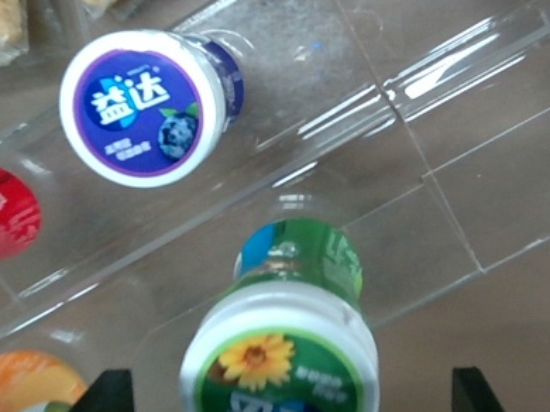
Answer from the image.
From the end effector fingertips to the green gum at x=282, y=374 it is 0.013 m.
